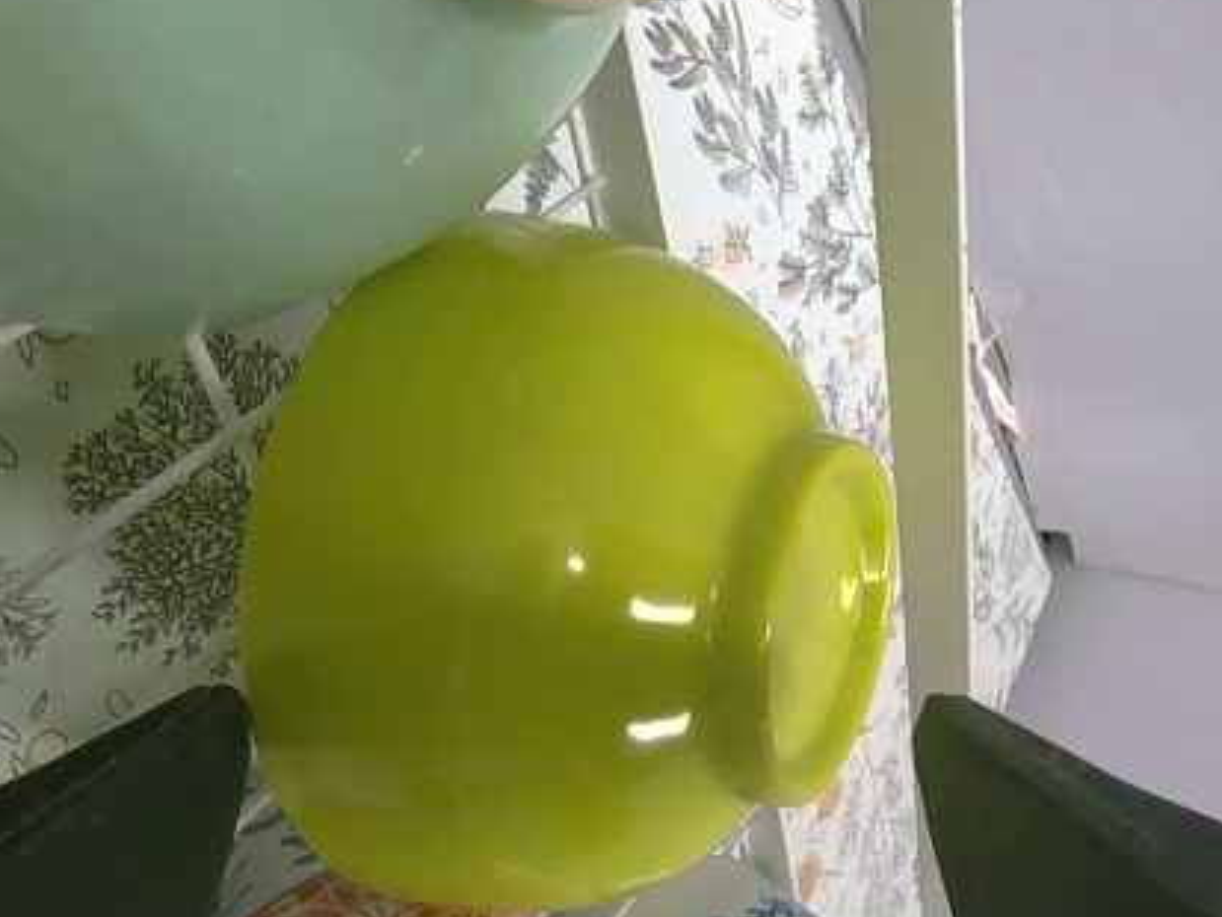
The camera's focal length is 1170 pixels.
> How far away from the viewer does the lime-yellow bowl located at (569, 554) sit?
131 millimetres.
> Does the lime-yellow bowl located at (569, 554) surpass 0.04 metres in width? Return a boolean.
True
